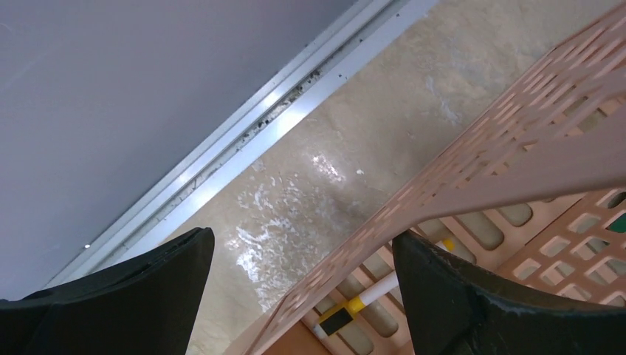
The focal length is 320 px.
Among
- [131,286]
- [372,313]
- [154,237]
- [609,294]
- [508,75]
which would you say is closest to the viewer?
[131,286]

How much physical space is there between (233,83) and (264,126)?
38mm

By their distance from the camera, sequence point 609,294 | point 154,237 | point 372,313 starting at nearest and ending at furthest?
point 609,294 < point 372,313 < point 154,237

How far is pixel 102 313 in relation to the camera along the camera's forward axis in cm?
7.1

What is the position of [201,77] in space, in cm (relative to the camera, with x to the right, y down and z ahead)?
(-7.6, -6.7, 20.5)

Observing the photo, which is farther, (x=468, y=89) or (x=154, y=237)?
(x=154, y=237)

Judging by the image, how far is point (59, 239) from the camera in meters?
0.258

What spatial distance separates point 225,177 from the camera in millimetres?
246

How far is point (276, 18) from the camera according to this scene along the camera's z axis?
8.15 inches

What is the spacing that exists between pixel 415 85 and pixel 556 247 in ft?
0.452

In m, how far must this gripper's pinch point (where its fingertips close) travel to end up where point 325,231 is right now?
0.086

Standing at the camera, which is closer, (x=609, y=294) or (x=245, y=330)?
(x=609, y=294)

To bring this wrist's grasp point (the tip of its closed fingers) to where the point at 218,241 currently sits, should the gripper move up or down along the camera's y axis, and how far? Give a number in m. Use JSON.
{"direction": "down", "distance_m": 0.023}

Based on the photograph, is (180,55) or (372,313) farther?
(372,313)

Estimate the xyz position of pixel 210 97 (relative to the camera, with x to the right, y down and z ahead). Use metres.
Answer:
(-0.076, -0.058, 0.224)

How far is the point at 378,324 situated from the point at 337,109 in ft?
0.514

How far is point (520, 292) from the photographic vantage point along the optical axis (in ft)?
0.241

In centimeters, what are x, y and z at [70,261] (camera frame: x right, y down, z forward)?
(-22.8, 7.4, 28.9)

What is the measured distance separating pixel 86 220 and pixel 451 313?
0.948 ft

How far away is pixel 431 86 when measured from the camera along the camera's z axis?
0.698ft

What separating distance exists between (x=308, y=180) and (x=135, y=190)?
15.3 cm

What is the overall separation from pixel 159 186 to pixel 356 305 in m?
0.185

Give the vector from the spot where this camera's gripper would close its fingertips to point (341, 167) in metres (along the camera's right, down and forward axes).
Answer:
(0.025, -0.034, 0.079)

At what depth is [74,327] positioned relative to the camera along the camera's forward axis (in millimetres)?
63

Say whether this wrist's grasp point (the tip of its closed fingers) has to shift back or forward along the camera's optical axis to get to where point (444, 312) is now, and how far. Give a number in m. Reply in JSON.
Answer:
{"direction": "back", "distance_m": 0.058}

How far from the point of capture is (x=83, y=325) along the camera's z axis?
6.5 centimetres

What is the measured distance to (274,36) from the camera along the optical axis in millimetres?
213
